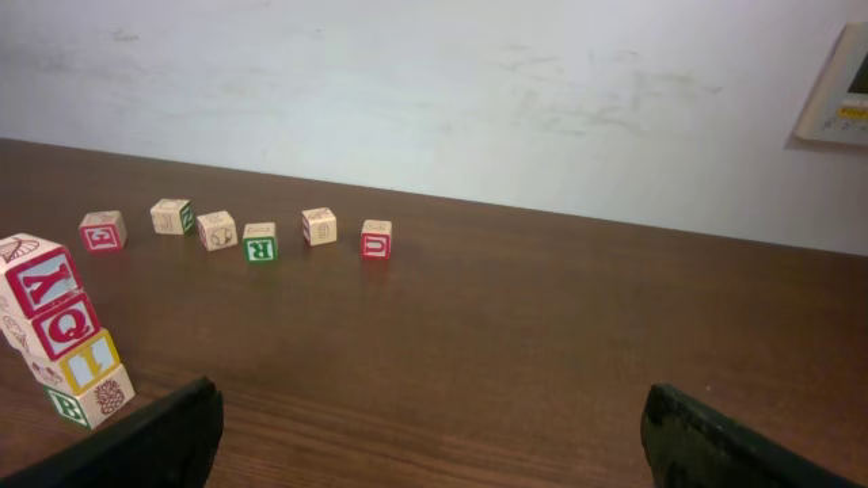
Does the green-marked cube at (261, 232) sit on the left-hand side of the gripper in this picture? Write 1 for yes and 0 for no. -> 1
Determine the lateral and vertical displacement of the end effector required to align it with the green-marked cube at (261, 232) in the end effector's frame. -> It's 6.8 in to the left and 4.1 in down in the gripper's frame.
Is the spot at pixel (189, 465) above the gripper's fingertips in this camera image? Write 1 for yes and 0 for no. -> 0.
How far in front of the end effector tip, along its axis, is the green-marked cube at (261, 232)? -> Estimated 13.2 in.
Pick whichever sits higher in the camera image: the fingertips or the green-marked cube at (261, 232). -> The green-marked cube at (261, 232) is higher in the camera image.
